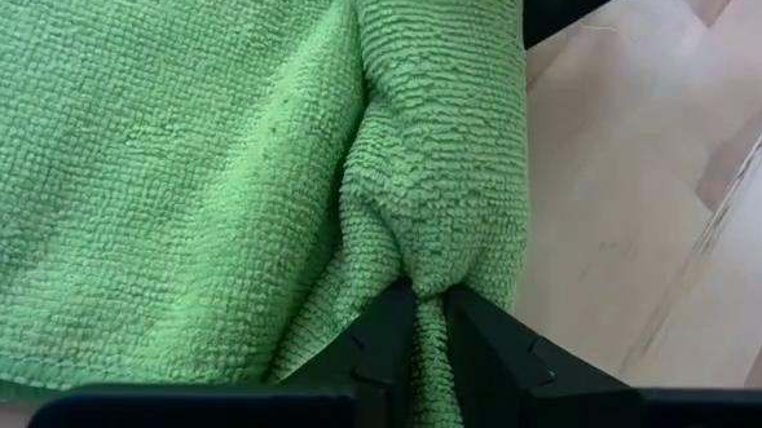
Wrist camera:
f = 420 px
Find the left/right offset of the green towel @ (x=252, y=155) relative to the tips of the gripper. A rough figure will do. left 0.05 meters
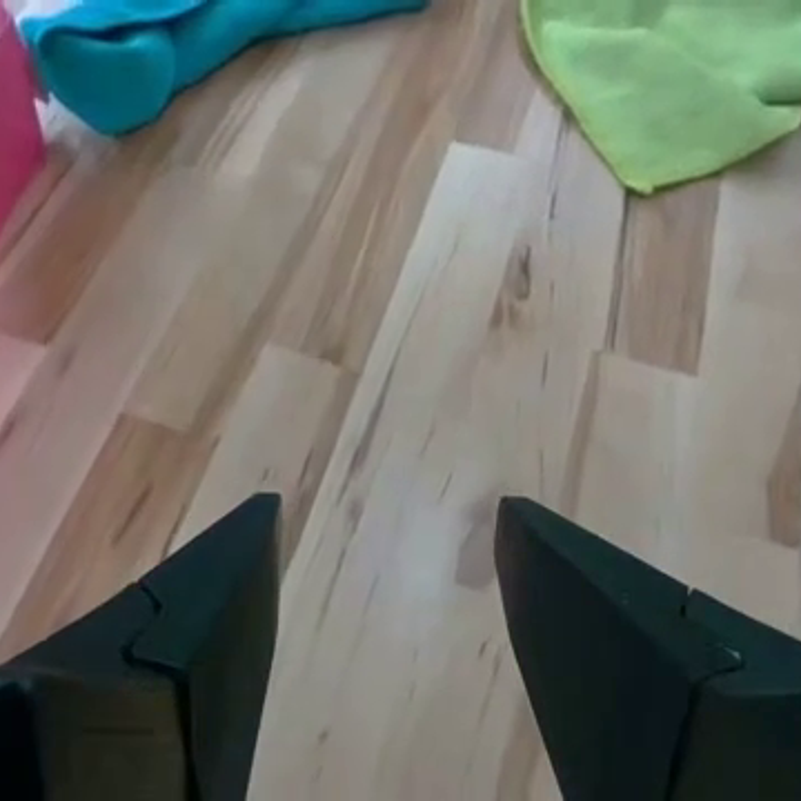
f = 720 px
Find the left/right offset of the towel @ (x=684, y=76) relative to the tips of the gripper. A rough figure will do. right 0.16 meters
